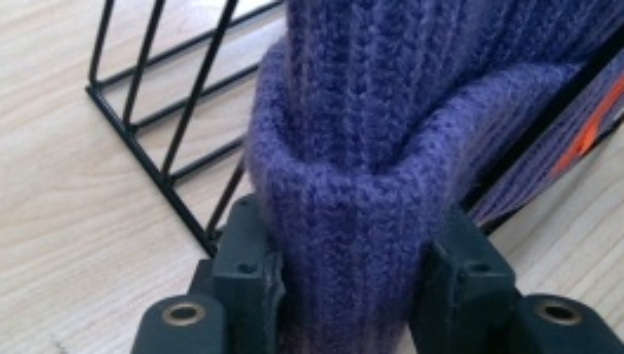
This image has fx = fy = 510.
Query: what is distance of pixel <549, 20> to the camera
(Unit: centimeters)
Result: 8.5
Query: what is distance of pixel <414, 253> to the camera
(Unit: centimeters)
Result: 8.1
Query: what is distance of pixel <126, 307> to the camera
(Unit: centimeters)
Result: 18.0
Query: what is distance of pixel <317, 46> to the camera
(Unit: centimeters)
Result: 6.8
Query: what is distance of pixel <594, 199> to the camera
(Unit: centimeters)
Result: 22.9
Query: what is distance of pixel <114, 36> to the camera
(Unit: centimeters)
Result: 25.2
